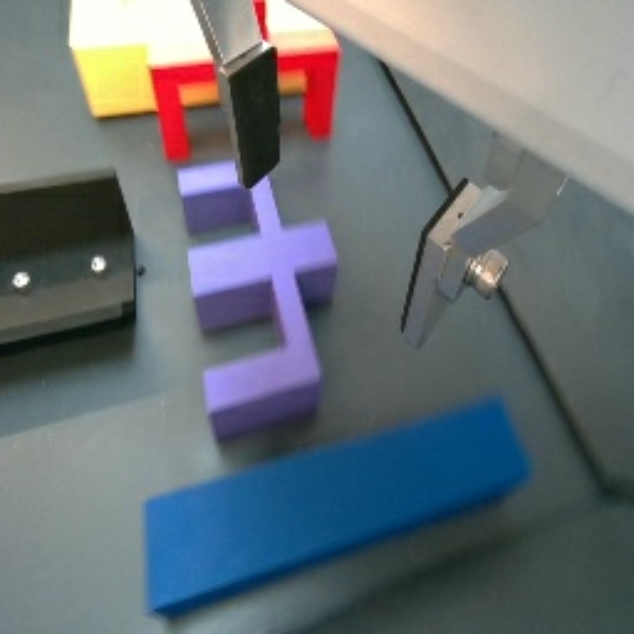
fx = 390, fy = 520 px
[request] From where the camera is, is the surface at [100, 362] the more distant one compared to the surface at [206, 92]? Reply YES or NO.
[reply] NO
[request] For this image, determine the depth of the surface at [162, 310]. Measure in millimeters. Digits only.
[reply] 277
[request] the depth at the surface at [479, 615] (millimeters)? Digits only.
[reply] 183
